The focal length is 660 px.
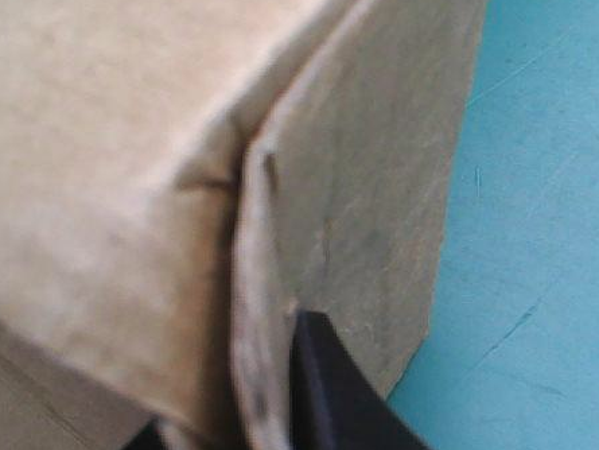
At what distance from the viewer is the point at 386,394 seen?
21.9 centimetres

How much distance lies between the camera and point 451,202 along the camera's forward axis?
0.247 m

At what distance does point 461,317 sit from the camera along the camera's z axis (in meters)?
0.232

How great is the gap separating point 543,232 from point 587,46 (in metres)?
0.078

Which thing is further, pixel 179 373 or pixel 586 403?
pixel 586 403

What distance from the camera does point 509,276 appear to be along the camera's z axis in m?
0.234

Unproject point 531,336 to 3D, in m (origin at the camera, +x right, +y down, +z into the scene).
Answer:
(0.075, 0.036, 0.225)

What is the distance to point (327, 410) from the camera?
8.8 cm

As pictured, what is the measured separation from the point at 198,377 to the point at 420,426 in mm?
161

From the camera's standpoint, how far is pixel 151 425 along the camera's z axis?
82 millimetres

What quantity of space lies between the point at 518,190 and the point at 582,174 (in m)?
0.022

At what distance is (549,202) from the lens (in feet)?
0.787

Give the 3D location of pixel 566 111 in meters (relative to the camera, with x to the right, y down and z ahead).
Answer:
(0.098, -0.042, 0.251)

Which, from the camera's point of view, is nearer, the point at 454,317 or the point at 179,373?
the point at 179,373

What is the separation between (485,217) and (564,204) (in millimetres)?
27

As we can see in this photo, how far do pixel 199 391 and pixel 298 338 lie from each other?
3.1 cm

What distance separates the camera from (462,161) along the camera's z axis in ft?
0.829

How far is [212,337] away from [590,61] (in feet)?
0.744

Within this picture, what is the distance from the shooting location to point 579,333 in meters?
0.223

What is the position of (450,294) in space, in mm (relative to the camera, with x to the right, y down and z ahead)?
(52, 24, 236)
